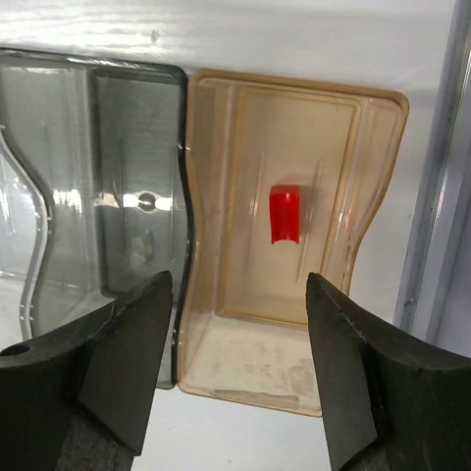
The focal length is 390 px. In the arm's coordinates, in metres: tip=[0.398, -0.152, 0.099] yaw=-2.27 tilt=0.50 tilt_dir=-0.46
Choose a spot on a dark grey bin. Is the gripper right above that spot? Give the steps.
Dark grey bin: at (77, 147)
Where the gripper would land: (261, 210)
Error right in the image ≈ -0.110 m
Error up in the image ≈ 0.036 m
Image right, in the arm's axes = (cos(yaw), sin(yaw)) = (cos(-2.27), sin(-2.27)) = (-0.644, -0.765)
Image up, in the arm's axes = (-sin(yaw), cos(yaw)) = (0.765, -0.644)
Move = error right × image right + error up × image up = -0.110 × (-0.644, -0.765) + 0.036 × (0.765, -0.644) = (0.098, 0.061) m
Target = tip + move = (0.398, -0.152) + (0.098, 0.061) = (0.496, -0.091) m
Length of the move = √(0.098² + 0.061²) = 0.115 m
Lined up (within 0.02 m)? 0.115 ≥ 0.02, so no
